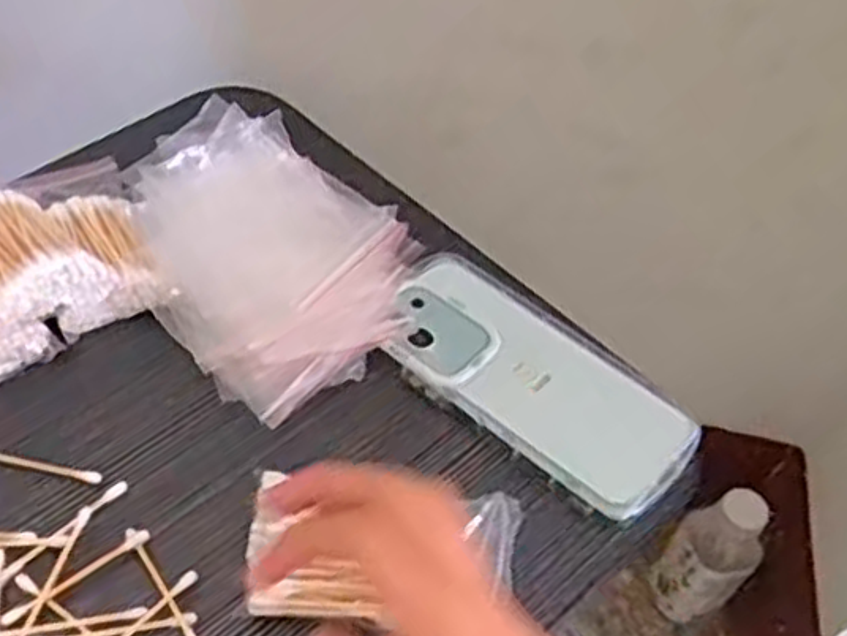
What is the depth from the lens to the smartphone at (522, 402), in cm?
49.6
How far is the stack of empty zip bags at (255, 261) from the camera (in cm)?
51.4
